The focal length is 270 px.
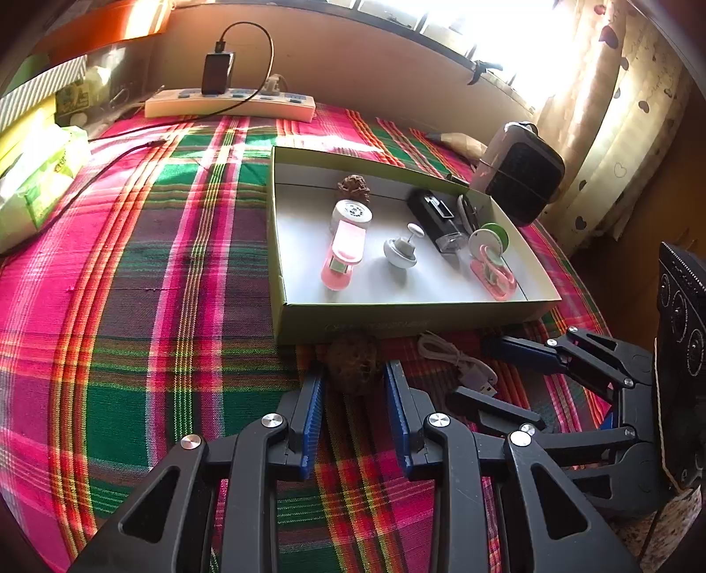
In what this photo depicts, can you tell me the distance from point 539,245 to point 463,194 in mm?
201

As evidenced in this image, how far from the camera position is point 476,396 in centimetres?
11.8

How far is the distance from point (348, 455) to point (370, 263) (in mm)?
121

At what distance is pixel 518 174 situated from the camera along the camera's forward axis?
26.9 centimetres

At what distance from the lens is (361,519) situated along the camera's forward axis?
92 mm

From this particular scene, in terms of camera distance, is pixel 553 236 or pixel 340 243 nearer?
pixel 340 243

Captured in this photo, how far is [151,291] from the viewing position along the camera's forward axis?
12.1 centimetres

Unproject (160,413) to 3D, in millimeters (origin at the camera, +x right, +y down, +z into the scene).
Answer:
(-86, 51, 91)

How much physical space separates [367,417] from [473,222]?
0.214 m

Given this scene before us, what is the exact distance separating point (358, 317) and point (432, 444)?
6.5 cm

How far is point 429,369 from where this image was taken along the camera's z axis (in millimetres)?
152

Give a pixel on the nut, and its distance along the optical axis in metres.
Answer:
(354,368), 0.114 metres

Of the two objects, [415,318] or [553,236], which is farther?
[553,236]

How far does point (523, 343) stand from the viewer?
143 millimetres

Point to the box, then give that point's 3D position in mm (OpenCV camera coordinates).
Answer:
[411,315], at (29, 8, 133)

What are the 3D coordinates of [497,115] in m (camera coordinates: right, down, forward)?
(0.372, -0.472, 0.503)

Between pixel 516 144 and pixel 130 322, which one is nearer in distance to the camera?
pixel 130 322

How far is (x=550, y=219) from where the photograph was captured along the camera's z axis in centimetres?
74.4

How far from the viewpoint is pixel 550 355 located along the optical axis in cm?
12.9
